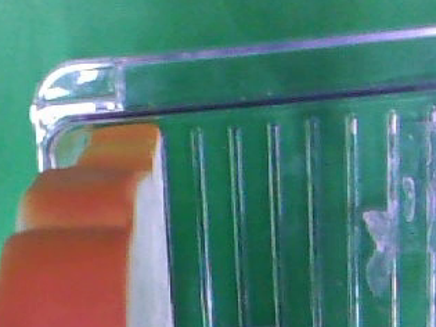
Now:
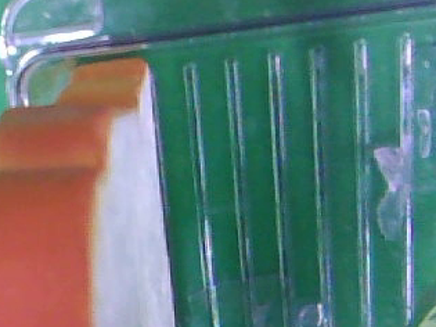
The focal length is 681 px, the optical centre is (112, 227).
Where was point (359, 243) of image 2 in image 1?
[349, 298]
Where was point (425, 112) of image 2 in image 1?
[409, 180]
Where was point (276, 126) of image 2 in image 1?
[274, 188]
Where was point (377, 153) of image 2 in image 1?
[365, 215]
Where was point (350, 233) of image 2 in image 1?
[341, 288]
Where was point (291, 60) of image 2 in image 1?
[288, 129]
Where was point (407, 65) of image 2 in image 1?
[393, 137]
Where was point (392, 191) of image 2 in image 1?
[379, 251]
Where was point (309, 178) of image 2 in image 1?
[303, 236]
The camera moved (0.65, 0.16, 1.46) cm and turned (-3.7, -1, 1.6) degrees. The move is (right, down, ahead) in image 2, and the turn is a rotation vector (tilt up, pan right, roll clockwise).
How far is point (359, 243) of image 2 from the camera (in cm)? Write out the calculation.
Same point in image 1: (349, 298)
Lens distortion: small
Without the rotation = (349, 298) rotated by (3.7, 1, -1.6) degrees = (363, 247)
Parallax in x = 363 − 359 = 4 px, too small to triangulate
Depth ≈ 19.5 cm
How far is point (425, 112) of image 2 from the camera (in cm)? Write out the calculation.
Same point in image 1: (409, 180)
Lens distortion: small
Without the rotation = (409, 180) rotated by (3.7, 1, -1.6) degrees = (423, 126)
Parallax in y = 126 − 112 = 14 px
Pixels from centre = 126 − 227 = -101 px
Depth = (focal length × move down − pixels from centre × move ahead) / parallax = (681 × 0.16 − (-101) × 1.46) / 14 = (108.96 − (-147.46)) / 14 = 256.42 / 14 = 18.3 cm
